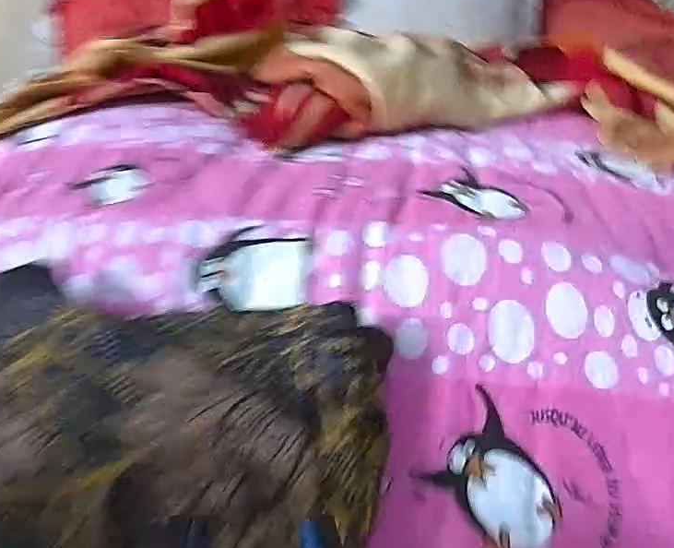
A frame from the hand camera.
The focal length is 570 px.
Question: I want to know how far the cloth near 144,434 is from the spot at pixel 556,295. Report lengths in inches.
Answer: 6 inches

